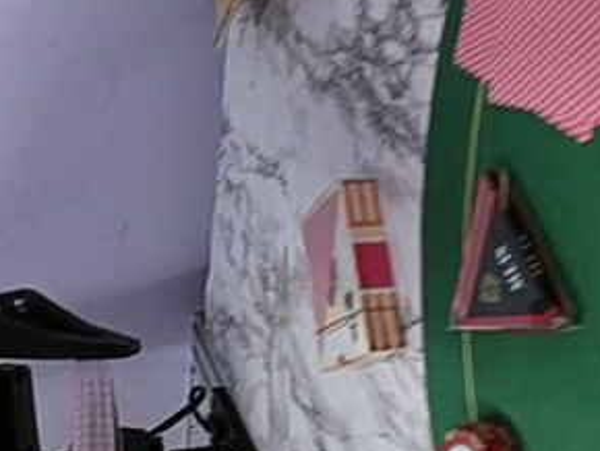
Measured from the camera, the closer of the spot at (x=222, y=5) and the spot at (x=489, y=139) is the spot at (x=489, y=139).
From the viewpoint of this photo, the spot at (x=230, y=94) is 0.622 metres away.
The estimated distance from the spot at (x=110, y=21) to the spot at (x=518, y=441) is 0.524 metres.
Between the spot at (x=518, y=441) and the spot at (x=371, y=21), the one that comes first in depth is the spot at (x=518, y=441).
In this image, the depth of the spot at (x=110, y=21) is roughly 0.624 metres.
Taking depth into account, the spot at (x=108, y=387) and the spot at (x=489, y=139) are 0.172 metres apart.
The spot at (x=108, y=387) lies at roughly 0.249 metres from the camera.
